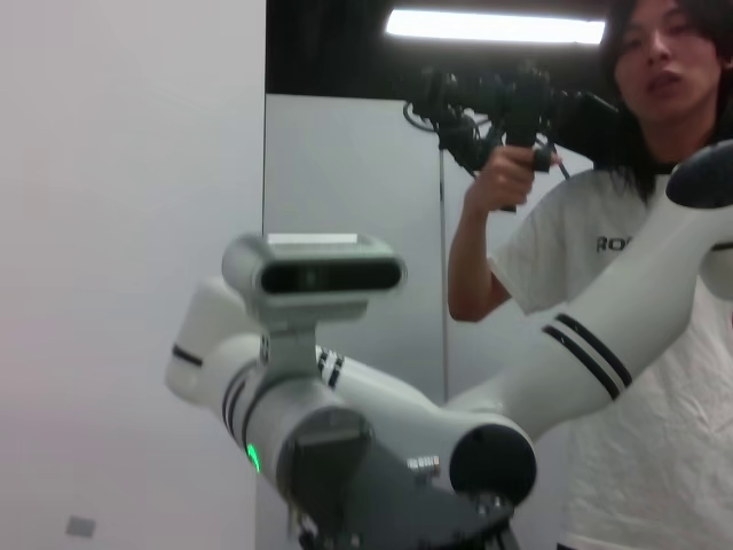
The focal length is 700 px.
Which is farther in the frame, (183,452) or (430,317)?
(430,317)

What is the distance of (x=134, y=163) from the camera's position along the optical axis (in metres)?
0.87

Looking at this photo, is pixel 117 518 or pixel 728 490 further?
pixel 728 490

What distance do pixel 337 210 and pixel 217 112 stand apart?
62.4cm

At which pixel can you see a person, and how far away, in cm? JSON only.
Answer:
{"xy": [578, 218], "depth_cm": 105.0}

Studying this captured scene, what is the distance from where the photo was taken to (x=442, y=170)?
159.0 centimetres

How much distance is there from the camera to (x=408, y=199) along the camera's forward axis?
5.126 ft

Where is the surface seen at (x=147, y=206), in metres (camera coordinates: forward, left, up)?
(0.870, 0.263, 0.089)

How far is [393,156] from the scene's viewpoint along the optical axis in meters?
1.57

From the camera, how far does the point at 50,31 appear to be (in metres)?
0.86

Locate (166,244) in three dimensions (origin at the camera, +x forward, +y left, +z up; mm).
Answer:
(871, 239, 42)

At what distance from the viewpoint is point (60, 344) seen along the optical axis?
808 millimetres

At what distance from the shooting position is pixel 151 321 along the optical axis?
0.85 m

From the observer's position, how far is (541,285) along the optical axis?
1083 mm

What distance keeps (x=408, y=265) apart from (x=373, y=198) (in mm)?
167

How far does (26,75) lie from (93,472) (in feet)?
1.57

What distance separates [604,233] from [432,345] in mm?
568

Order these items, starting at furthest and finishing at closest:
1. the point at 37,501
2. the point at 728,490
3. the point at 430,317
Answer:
the point at 430,317
the point at 728,490
the point at 37,501
